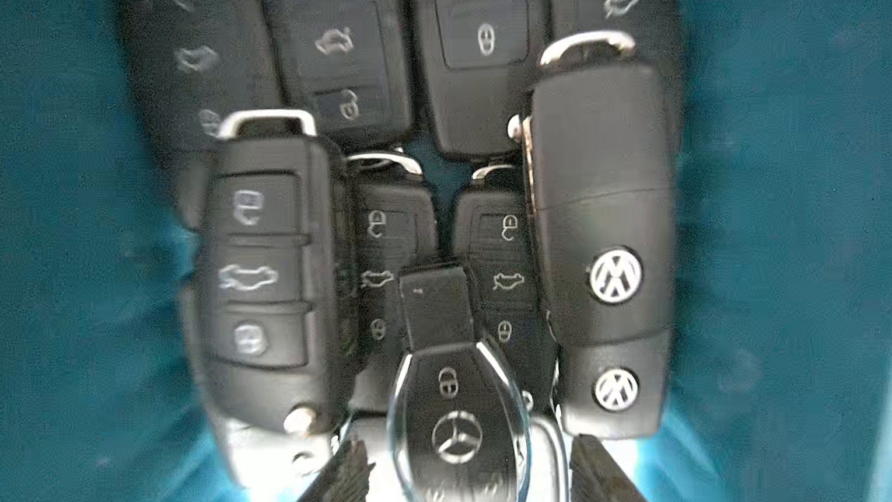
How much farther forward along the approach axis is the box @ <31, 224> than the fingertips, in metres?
0.008 m

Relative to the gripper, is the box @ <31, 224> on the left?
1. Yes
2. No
1. Yes

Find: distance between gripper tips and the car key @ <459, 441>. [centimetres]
0.9 cm

